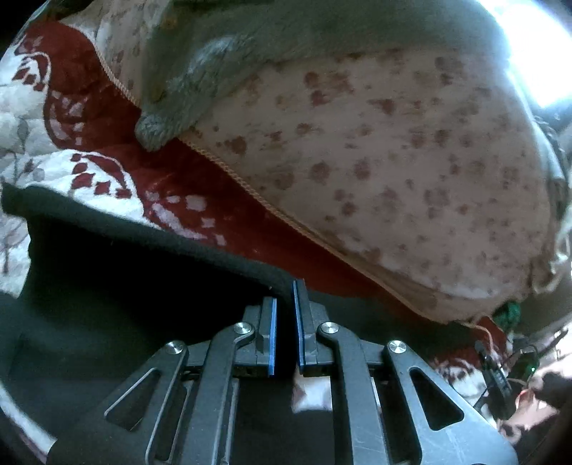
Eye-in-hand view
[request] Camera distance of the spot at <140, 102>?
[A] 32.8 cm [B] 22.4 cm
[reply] B
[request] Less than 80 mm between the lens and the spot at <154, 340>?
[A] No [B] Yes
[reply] A
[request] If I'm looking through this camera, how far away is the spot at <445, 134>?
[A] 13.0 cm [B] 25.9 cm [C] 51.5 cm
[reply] B
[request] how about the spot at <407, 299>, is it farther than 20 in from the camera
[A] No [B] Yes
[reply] A
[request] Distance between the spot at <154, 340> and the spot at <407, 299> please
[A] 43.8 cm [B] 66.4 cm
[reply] A
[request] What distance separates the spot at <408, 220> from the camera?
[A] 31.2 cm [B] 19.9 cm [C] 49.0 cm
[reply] A
